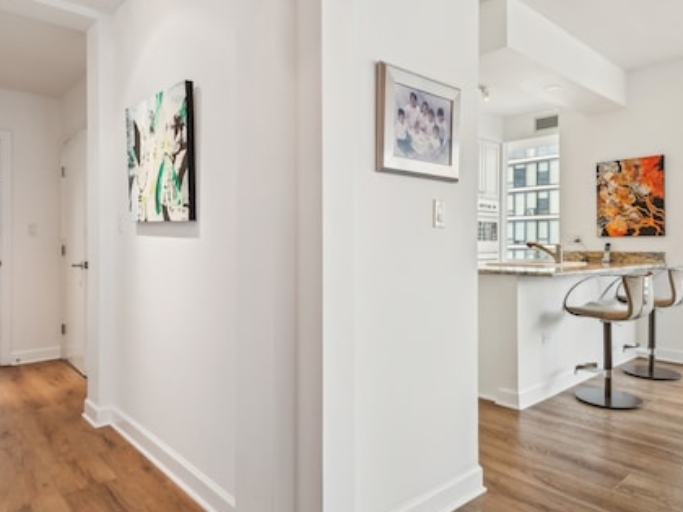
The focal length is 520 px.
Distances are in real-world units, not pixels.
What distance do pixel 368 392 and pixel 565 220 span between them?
4.37 meters

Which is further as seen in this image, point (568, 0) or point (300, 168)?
point (568, 0)

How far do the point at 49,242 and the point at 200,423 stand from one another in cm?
379

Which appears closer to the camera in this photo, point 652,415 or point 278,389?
point 278,389

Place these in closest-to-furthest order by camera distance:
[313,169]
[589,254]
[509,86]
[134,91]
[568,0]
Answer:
[313,169] < [134,91] < [568,0] < [509,86] < [589,254]

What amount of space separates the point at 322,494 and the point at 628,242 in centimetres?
453

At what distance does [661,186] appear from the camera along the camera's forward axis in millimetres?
4676

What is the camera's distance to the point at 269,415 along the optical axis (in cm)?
162

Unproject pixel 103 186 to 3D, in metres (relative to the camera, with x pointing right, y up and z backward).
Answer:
(-1.46, 0.42, -3.28)

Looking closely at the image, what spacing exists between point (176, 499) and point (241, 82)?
1762 millimetres

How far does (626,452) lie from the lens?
260 centimetres

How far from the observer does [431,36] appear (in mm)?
2084

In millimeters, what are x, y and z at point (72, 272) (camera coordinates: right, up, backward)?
(-2445, -159, -4839)

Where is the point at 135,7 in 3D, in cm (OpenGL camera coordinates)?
(-114, 138, -303)

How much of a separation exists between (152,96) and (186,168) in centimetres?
65

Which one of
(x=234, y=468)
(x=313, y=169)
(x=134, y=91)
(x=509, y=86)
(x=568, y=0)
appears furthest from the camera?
(x=509, y=86)

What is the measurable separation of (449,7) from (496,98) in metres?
4.02

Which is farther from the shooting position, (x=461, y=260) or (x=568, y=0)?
(x=568, y=0)

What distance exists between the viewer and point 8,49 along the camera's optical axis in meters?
4.01

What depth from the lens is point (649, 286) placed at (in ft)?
11.1

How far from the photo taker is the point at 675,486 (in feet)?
7.23

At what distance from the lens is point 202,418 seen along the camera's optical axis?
228cm

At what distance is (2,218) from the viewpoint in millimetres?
4952
